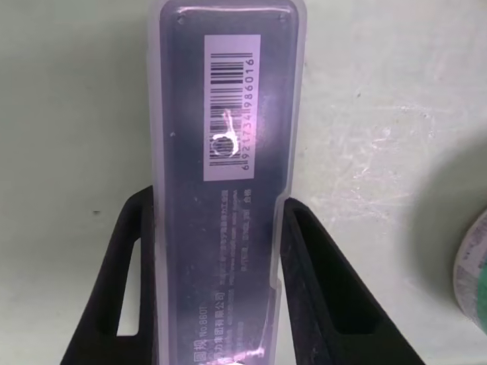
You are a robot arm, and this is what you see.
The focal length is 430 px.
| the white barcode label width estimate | 0.016m |
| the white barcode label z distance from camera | 0.120m |
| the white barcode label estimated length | 0.041m |
